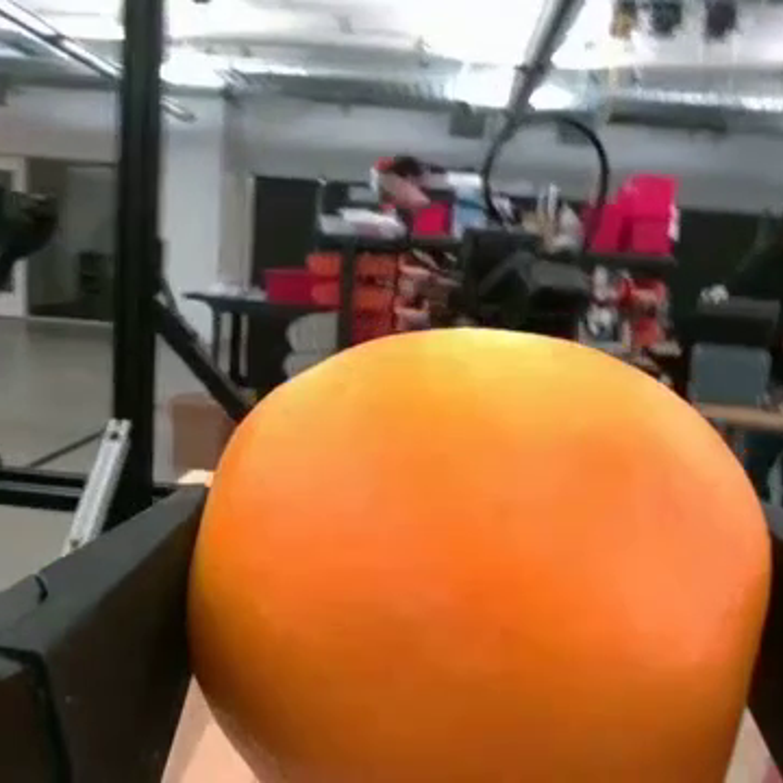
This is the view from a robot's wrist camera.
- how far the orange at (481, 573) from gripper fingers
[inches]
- 1.6 in.
